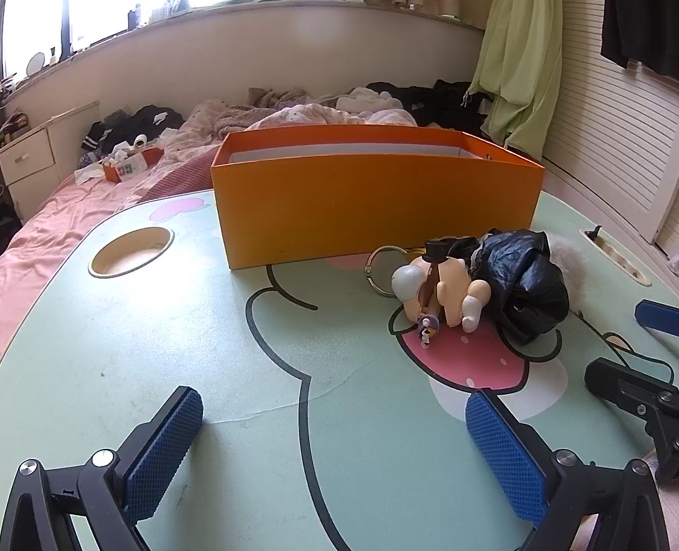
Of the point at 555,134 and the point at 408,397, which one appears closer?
the point at 408,397

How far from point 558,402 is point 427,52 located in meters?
1.435

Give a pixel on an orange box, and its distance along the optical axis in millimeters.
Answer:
[375, 205], 181 millimeters

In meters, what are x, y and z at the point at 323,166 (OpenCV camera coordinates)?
(-0.008, -0.058, 0.159)

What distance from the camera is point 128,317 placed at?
146 mm

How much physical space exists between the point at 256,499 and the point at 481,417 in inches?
3.15

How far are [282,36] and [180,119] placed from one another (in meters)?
0.529

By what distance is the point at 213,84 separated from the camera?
1.055 m

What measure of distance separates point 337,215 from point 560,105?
108.6cm

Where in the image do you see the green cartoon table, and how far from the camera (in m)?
[182, 358], 0.127 m

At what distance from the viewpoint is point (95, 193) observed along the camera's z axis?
2.442ft

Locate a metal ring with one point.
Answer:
(380, 276)

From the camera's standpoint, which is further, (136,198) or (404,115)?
(404,115)

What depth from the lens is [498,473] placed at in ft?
0.238

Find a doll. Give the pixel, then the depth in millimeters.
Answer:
(442,286), 132 millimeters

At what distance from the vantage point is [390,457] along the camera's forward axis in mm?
94

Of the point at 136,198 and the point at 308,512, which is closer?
the point at 308,512

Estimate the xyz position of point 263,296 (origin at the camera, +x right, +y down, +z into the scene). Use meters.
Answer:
(-0.040, 0.011, 0.164)

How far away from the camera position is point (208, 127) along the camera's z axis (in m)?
0.945

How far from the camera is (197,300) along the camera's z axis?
16.1 cm

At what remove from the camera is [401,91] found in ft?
3.665

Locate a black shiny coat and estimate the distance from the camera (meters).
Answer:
(528, 276), 0.119 meters
